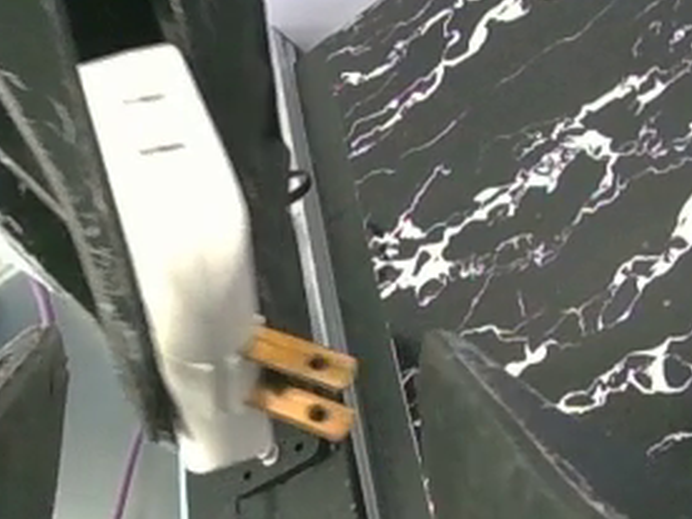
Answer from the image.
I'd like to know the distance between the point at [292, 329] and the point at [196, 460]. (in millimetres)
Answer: 28 millimetres
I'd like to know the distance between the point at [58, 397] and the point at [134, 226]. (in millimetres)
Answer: 27 millimetres
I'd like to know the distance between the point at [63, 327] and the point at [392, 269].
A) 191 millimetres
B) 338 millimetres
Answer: B) 338 millimetres
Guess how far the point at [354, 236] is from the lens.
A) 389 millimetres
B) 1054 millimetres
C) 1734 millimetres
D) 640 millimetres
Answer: D) 640 millimetres
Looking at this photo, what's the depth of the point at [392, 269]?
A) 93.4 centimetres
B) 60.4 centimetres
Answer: B) 60.4 centimetres
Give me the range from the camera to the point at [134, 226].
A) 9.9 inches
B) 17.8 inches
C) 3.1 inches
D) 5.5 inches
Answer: D) 5.5 inches
